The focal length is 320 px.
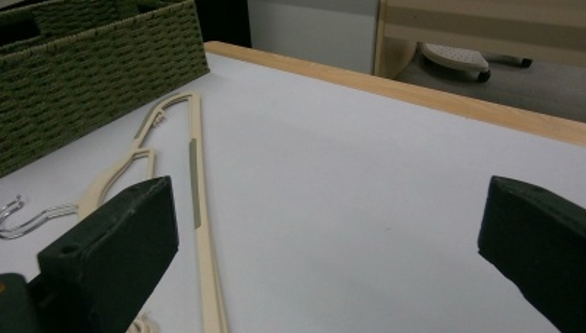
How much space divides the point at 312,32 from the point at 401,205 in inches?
58.24

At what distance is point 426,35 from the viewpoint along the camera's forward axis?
134.6 centimetres

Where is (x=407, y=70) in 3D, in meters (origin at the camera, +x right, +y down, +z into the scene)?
(0.673, -0.562, 1.846)

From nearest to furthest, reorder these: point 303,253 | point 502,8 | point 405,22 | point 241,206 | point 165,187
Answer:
point 165,187 < point 303,253 < point 241,206 < point 502,8 < point 405,22

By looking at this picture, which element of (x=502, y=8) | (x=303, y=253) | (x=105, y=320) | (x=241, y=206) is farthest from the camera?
(x=502, y=8)

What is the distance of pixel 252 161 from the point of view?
0.369 metres

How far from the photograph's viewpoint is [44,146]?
1.320 feet

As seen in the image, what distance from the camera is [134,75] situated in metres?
0.462

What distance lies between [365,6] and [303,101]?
3.780 ft

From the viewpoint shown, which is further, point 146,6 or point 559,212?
point 146,6

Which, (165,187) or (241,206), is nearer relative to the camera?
(165,187)

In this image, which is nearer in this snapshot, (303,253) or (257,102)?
(303,253)

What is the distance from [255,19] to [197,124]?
1.505 m

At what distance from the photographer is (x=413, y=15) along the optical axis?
1332mm

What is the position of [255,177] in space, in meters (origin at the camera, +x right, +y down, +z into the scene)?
(-0.040, 0.012, 0.347)

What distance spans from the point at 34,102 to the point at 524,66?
2.196 meters

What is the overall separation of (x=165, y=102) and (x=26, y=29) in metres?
0.310

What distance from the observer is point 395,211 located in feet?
0.969

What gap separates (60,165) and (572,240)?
1.553ft

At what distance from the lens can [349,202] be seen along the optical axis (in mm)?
309

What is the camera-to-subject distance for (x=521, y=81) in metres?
1.655

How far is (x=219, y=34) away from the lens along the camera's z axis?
4.582 feet

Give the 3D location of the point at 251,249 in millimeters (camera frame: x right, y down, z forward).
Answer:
(-36, 72, 277)
